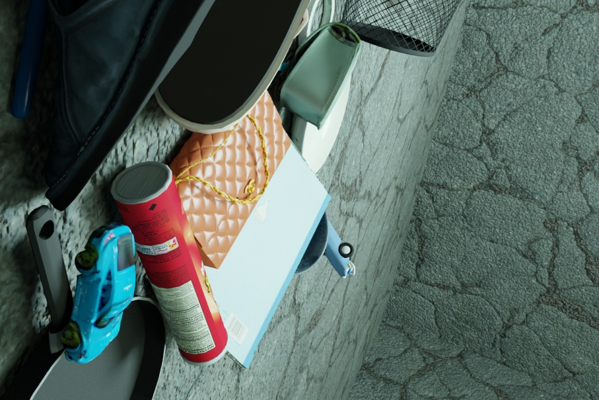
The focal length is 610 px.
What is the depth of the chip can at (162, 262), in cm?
54.0
